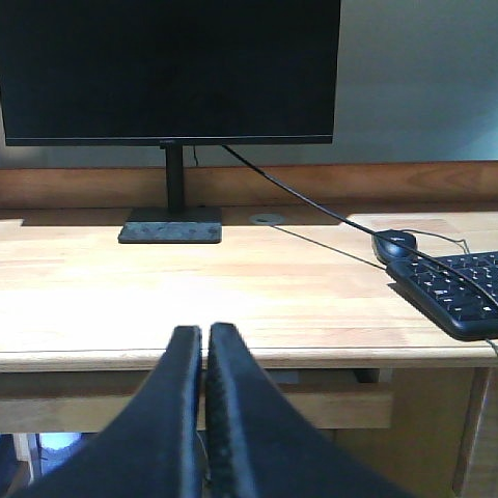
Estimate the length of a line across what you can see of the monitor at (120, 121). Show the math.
Real size ≈ 52.2 cm
Edge pixels: (3, 121), (333, 121)
Size in pixels = 333 − 3 = 330 px
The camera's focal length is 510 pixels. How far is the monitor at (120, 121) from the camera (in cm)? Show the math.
Distance = focal length × real size ÷ size in pixels = 510 × 52.2 ÷ 330 = 80.7 cm
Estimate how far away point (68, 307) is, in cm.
62.8
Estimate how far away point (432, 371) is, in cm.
61.4
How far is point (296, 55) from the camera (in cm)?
79.1
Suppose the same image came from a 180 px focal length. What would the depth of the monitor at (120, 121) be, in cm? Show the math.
Distance = focal length × real size ÷ size in pixels = 180 × 52.2 ÷ 330 = 28.5 cm
